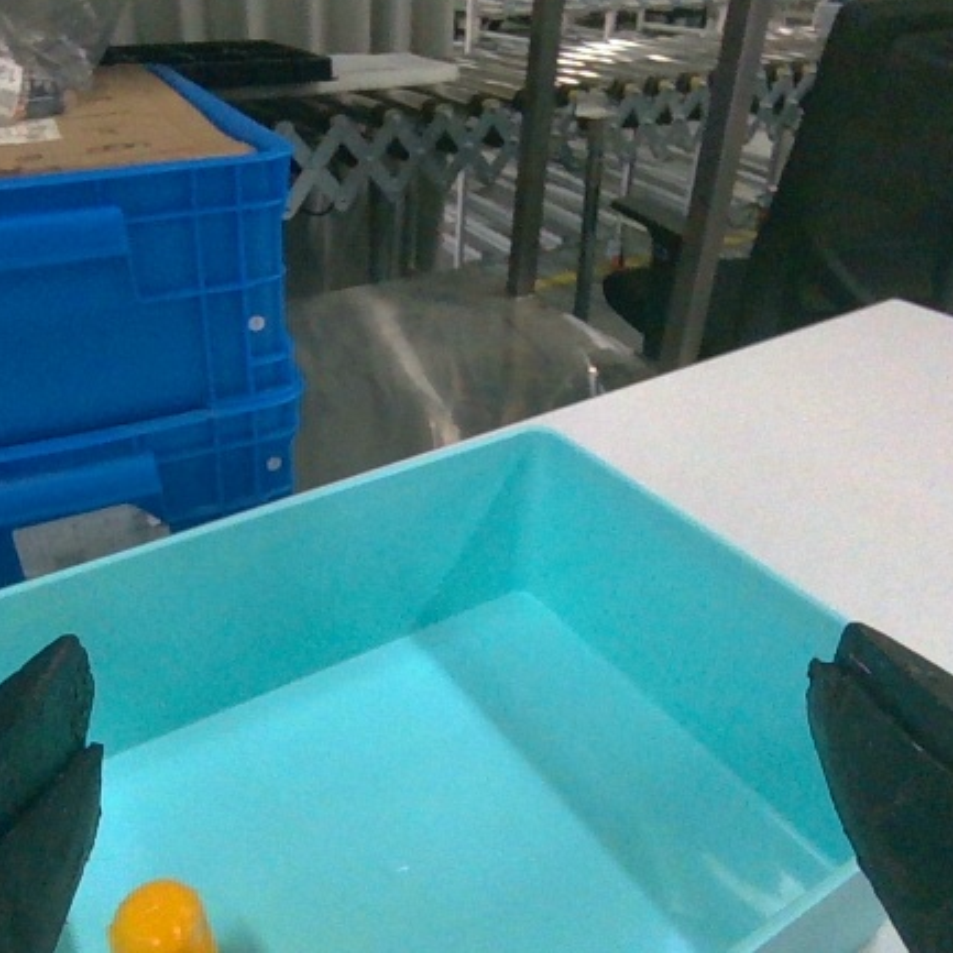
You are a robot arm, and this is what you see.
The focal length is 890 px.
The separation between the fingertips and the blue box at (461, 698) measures 342 mm.
